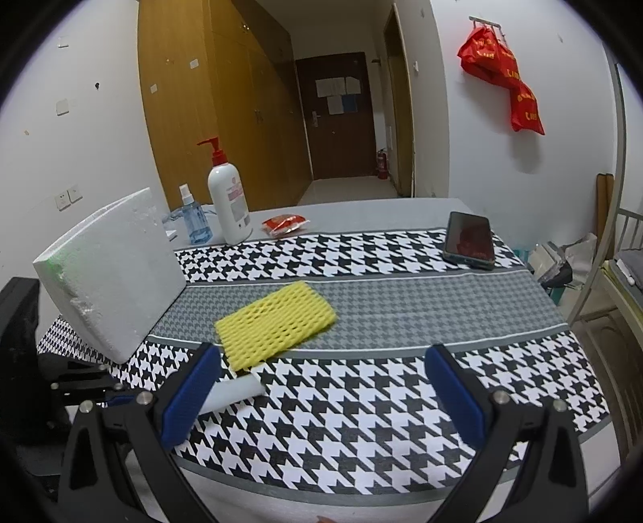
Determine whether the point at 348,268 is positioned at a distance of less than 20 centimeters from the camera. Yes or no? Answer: No
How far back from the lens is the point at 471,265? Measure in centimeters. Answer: About 28.5 centimeters
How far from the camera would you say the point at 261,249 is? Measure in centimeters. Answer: About 40.2 centimeters
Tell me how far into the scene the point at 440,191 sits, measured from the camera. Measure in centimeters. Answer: About 128.6 centimeters
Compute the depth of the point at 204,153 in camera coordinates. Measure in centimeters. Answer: About 129.3 centimeters
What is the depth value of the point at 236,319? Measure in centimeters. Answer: About 24.4 centimeters
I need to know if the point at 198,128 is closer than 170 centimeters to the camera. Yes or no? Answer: Yes
